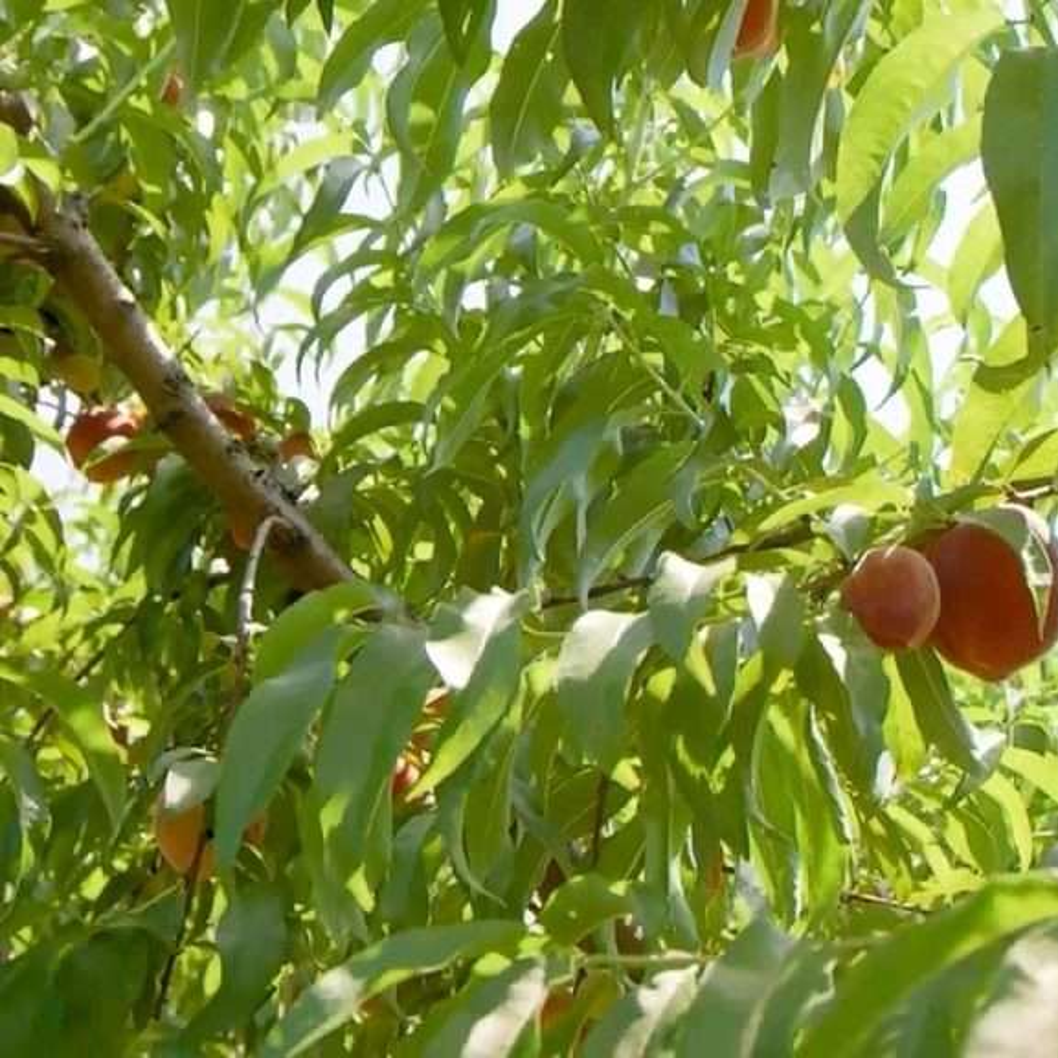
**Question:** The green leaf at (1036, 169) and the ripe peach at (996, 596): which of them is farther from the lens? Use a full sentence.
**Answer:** From the camera's viewpoint, the farther of the green leaf at (1036, 169) and the ripe peach at (996, 596) is the ripe peach.

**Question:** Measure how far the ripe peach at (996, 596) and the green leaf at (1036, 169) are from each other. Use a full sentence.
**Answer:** The segment joining the ripe peach at (996, 596) and the green leaf at (1036, 169) has a length of 32.3 centimeters.

